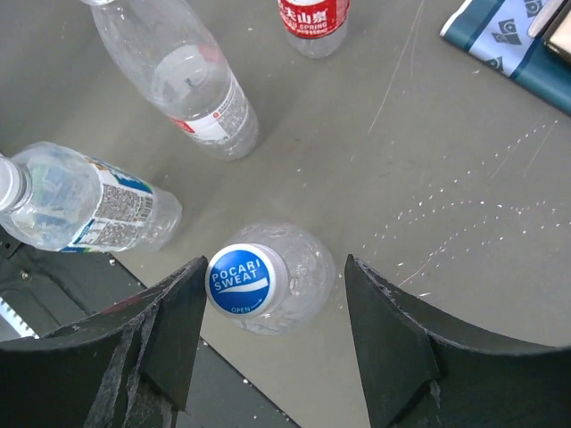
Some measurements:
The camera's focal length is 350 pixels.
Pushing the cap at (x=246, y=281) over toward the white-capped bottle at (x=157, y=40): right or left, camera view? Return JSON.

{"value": "left"}

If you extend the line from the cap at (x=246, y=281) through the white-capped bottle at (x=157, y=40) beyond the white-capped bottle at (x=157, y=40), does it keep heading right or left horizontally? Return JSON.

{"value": "left"}

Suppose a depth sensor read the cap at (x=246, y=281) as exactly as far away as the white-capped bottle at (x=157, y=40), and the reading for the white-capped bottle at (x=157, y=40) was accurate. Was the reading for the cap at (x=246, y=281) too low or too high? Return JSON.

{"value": "too high"}

